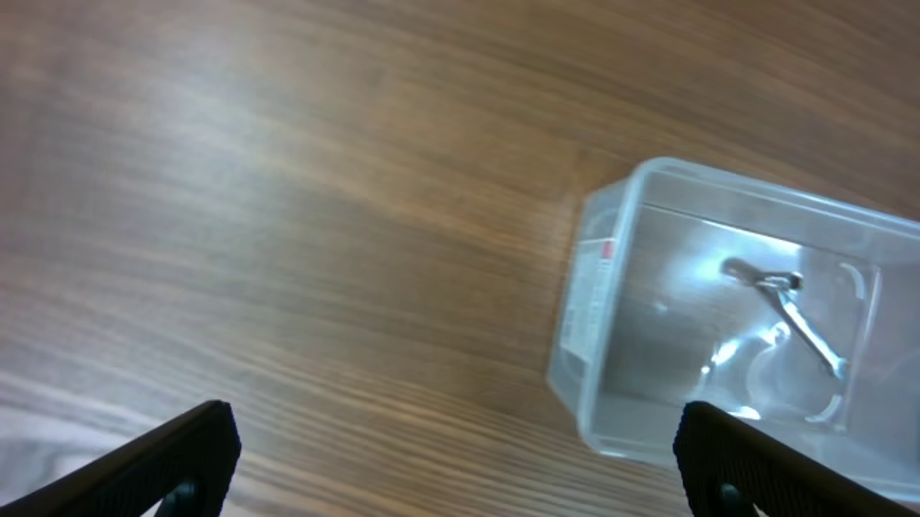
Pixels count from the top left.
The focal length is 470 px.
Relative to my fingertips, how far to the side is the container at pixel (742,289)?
right 0.240 meters
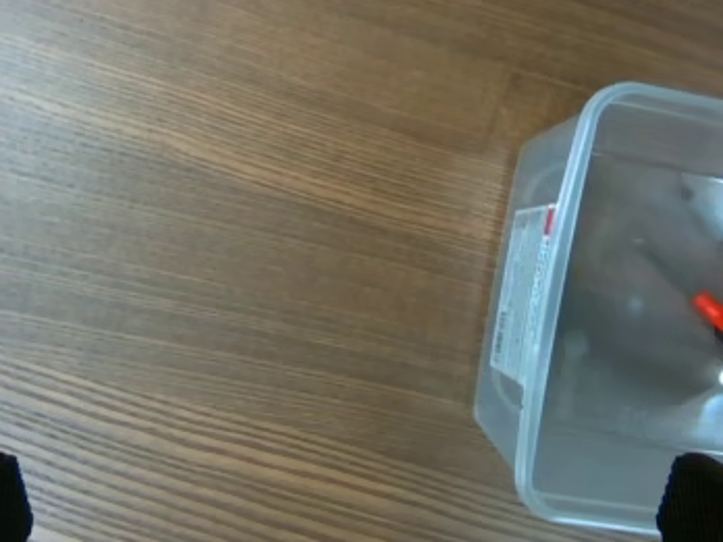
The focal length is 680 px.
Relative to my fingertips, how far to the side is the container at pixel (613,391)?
right 0.149 meters
